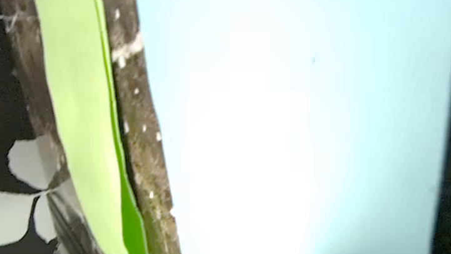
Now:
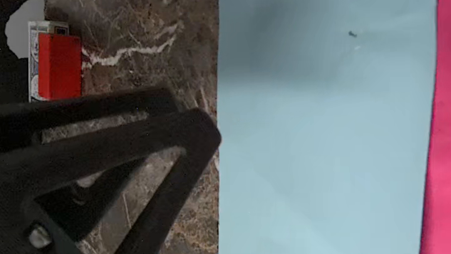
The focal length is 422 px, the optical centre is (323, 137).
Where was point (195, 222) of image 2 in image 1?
out of view
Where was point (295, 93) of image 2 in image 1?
out of view
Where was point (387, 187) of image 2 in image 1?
out of view
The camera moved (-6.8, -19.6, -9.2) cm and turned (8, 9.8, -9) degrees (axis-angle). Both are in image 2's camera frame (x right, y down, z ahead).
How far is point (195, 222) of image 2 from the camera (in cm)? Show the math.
In image 1: out of view, so can't triangulate
Depth by eye ≈ 29.6 cm
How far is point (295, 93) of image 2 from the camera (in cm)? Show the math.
In image 1: out of view, so can't triangulate
Depth by eye ≈ 22.7 cm
